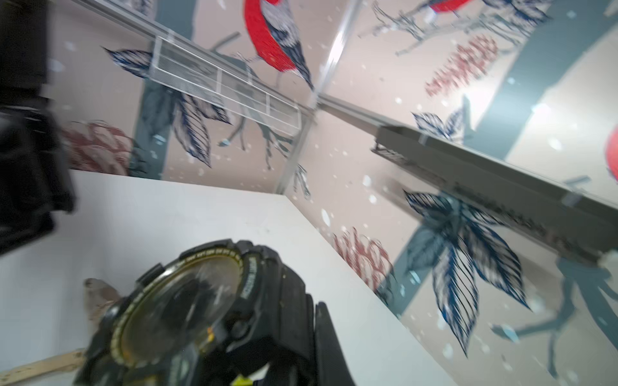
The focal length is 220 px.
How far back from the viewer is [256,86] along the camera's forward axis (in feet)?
2.260

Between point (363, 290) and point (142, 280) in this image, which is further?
point (363, 290)

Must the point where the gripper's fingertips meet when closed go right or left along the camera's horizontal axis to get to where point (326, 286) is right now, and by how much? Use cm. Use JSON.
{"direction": "right", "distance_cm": 4.9}

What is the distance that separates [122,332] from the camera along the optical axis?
2.53 inches

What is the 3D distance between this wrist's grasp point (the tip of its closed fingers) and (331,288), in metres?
0.504

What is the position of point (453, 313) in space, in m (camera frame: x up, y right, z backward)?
(-0.275, 0.349, -0.518)

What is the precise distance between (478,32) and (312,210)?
69.0cm

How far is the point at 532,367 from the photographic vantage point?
1.381 ft

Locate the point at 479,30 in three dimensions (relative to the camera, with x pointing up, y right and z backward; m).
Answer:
(0.376, 0.433, -0.543)

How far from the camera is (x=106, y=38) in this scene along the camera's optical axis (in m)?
0.497

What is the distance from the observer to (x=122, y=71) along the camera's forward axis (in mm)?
539

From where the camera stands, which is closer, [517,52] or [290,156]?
[517,52]

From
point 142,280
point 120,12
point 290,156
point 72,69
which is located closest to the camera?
point 142,280

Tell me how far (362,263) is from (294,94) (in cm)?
62.6

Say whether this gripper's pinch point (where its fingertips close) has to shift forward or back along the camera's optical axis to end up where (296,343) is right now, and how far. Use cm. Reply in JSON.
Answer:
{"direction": "back", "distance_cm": 3.5}

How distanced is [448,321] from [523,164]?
0.373m

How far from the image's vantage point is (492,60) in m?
0.519

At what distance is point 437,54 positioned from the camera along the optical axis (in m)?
0.606

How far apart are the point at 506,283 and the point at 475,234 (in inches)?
4.11

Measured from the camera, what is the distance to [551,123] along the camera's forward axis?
1.444ft

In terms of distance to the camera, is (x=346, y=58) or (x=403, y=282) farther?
(x=346, y=58)

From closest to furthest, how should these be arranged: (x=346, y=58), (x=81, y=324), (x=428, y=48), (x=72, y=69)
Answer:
(x=81, y=324) < (x=72, y=69) < (x=428, y=48) < (x=346, y=58)

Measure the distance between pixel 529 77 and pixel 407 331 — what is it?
61.1 centimetres

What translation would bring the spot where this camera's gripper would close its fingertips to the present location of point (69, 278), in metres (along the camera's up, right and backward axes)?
(-0.070, -0.353, -0.224)

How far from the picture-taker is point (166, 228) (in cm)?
48.8

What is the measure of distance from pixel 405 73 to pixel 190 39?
62.3 cm

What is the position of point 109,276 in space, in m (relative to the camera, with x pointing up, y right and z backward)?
(-0.129, -0.318, -0.347)
